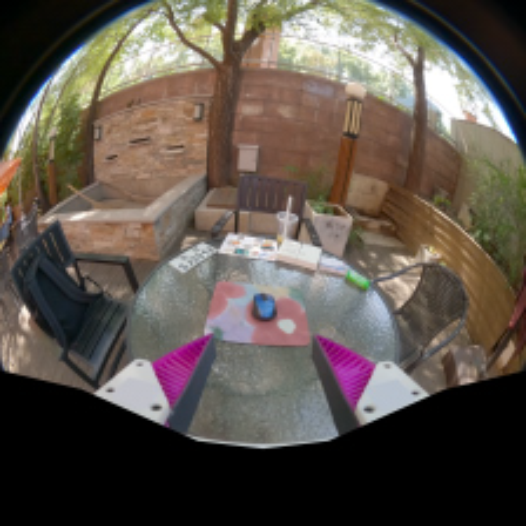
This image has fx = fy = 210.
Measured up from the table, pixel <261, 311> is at 30 mm.
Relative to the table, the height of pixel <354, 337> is 0 mm.
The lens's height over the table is 414 mm.
